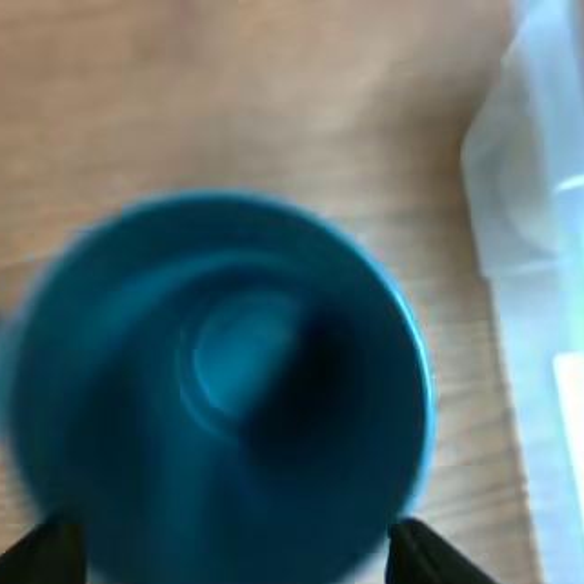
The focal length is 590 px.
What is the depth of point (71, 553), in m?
0.09
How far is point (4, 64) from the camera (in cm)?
29.8
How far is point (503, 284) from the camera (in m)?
0.27
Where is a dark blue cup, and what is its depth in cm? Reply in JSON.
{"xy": [215, 382], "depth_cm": 27.7}
